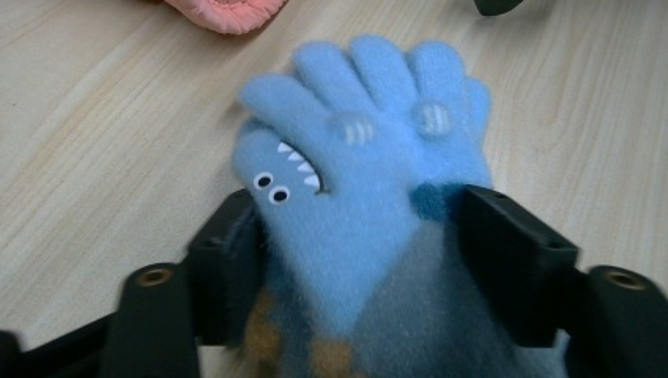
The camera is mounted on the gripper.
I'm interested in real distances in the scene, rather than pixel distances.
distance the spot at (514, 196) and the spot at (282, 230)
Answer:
About 9.1cm.
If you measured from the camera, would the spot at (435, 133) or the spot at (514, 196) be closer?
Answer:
I'd say the spot at (435, 133).
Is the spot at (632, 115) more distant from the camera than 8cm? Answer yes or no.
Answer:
Yes
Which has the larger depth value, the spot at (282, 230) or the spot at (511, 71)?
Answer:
The spot at (511, 71) is farther.
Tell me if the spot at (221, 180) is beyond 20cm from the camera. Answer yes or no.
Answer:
No
